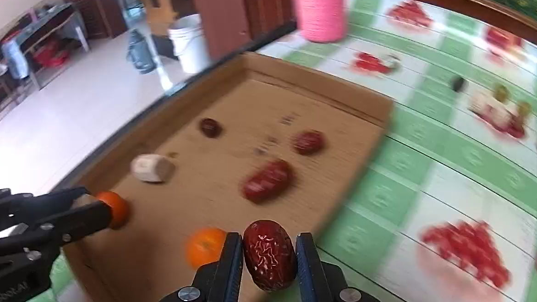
| the small red date at (274, 177) distance to camera | 21.9 centimeters |
| lens-to-wrinkled red date at (271, 264) distance | 11.0 centimeters |
| true length of the small red date at (274, 177) | 4.3 centimeters |
| the small red date at (274, 177) width across | 2.5 centimeters |
